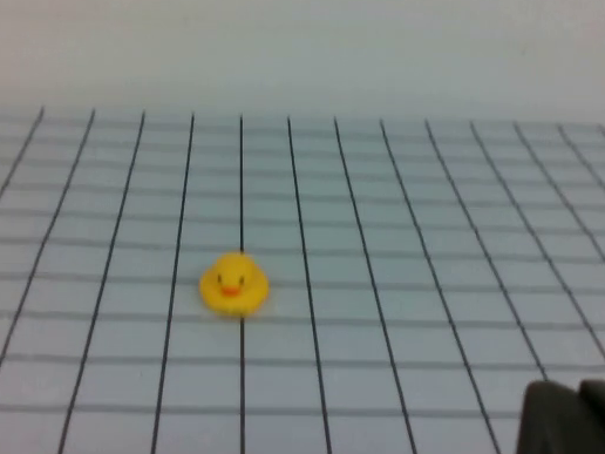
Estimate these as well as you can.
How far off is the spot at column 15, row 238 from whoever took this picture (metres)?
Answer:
0.510 metres
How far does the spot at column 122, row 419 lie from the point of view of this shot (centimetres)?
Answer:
39.6 centimetres
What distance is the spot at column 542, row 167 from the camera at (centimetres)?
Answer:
69.6 centimetres
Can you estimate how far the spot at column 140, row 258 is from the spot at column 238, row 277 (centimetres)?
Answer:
8.9 centimetres
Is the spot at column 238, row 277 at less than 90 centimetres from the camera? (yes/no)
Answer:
yes
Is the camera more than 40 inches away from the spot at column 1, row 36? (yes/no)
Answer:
no
